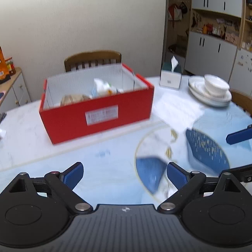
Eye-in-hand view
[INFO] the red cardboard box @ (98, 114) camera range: 33.6 cm
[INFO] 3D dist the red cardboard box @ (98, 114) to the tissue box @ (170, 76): 37.2 cm
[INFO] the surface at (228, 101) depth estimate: 45.1 cm
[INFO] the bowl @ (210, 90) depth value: 48.2 cm
